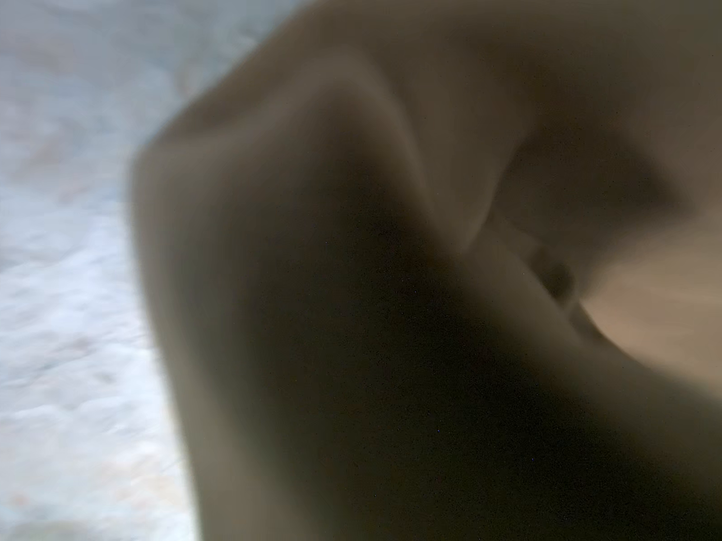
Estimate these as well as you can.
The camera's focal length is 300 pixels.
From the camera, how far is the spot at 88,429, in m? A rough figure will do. 0.11 m.
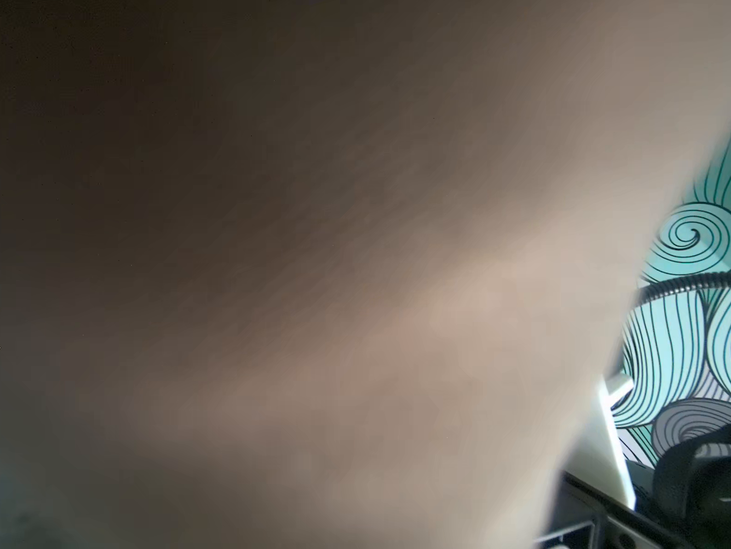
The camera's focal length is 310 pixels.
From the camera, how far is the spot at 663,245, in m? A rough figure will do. 0.57 m.
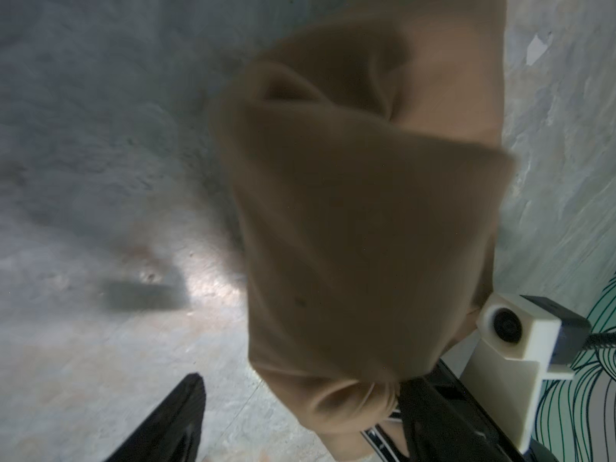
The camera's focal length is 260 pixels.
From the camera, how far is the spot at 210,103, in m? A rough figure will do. 0.09 m.
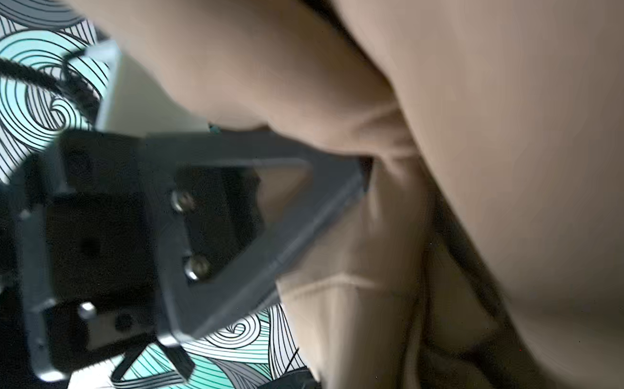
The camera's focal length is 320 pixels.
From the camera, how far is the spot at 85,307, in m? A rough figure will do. 0.11 m.
